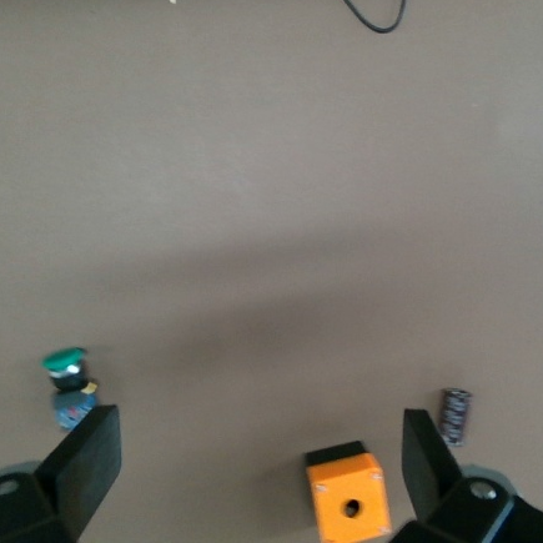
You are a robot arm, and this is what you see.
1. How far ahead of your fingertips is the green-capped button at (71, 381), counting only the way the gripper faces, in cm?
31 cm.
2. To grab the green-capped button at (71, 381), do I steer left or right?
Left.
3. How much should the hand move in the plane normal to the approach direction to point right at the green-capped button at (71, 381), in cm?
22 cm left, 12 cm down.
